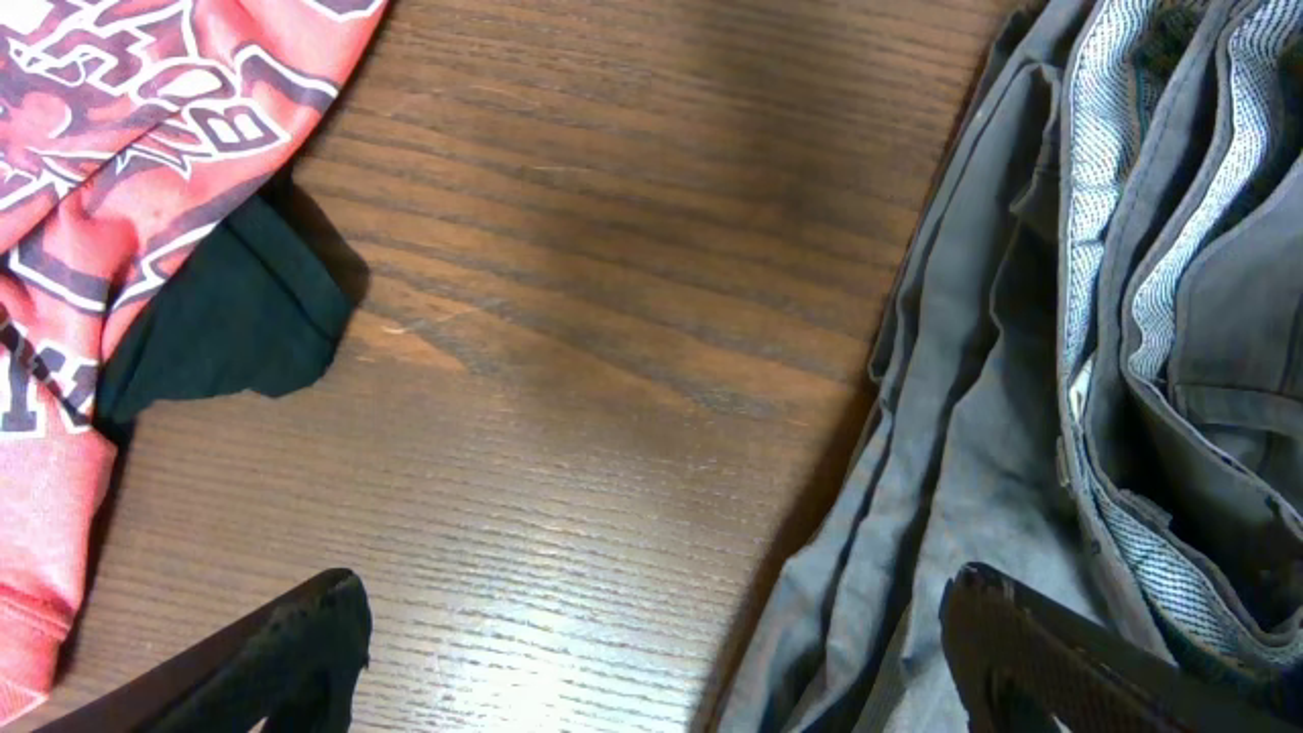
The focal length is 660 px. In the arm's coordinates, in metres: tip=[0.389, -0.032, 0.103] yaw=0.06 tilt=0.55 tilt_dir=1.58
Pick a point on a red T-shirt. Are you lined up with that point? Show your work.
Red T-shirt: pixel (170, 92)
Spot straight below the gripper: (639, 508)
Offset right in the image: about -0.143 m
Offset up in the image: about 0.123 m
Image right, in the arm's axes = (cos(yaw), sin(yaw)) = (cos(0.06), sin(0.06)) = (0.998, 0.060)
Image up, in the arm's axes = (-sin(yaw), cos(yaw)) = (-0.060, 0.998)
Move = offset right * image right + offset up * image up = -0.143 * (0.998, 0.060) + 0.123 * (-0.060, 0.998) = (-0.150, 0.114) m
New position = tip + move = (0.389, -0.032) + (-0.150, 0.114) = (0.239, 0.082) m
Length of the move = sqrt((-0.150)^2 + 0.114^2) = 0.188 m
Lined up (within 0.02 m)? 0.188 >= 0.02, so no
